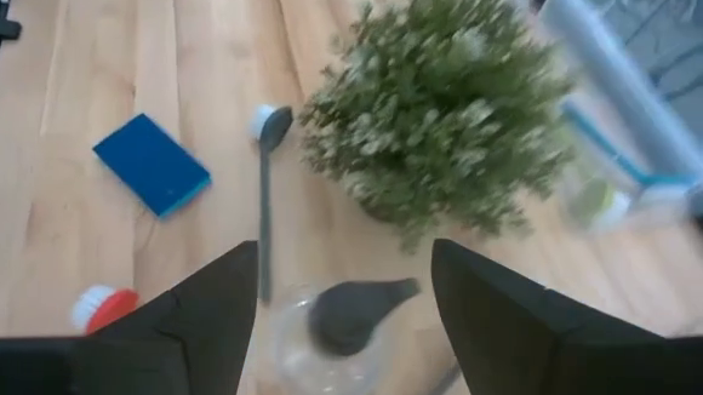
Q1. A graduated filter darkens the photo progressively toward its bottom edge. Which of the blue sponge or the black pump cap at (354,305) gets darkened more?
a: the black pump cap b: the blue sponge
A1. a

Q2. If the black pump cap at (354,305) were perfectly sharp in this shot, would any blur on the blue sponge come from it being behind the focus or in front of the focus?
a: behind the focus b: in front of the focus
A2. a

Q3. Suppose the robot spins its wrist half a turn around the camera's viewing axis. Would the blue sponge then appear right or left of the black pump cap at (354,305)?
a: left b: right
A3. b

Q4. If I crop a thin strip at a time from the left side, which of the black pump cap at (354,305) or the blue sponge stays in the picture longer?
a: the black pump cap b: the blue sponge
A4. a

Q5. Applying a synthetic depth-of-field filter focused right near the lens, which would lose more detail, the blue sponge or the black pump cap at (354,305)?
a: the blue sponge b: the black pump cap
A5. a

